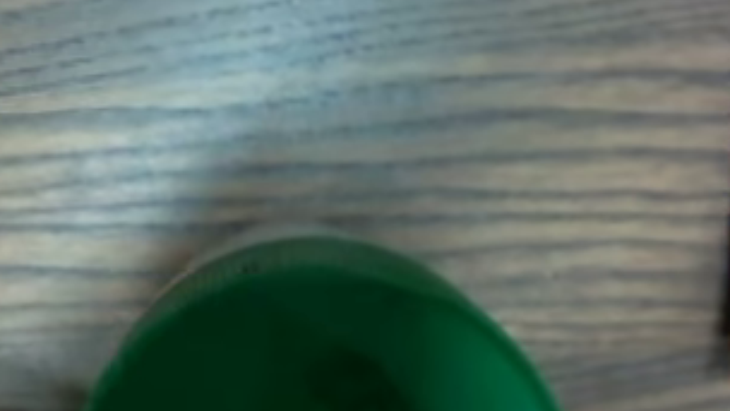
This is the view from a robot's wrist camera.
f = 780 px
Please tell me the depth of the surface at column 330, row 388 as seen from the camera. Looks like 3.6 in.
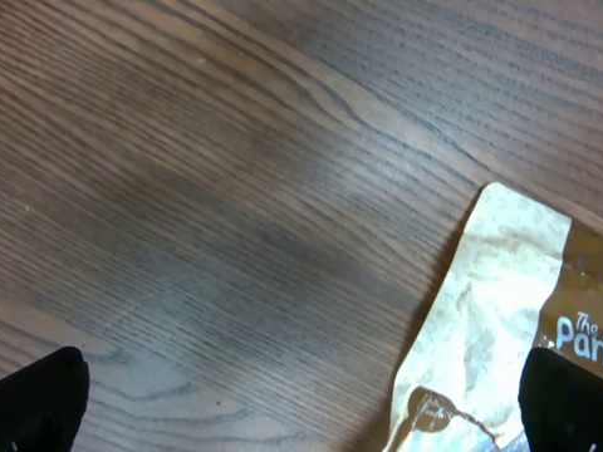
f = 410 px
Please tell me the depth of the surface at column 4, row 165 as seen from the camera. Looks like 7.1 in.
